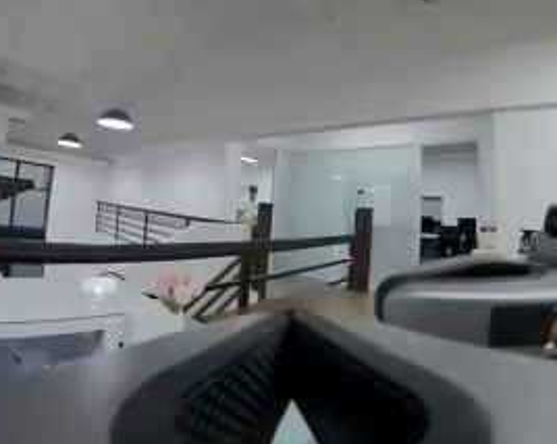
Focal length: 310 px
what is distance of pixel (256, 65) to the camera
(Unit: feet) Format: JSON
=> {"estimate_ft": 12}
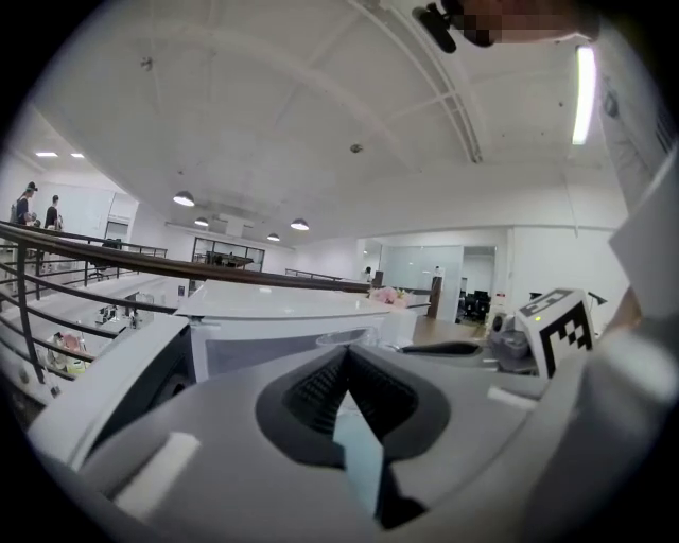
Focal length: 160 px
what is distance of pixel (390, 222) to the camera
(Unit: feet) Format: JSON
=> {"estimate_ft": 11}
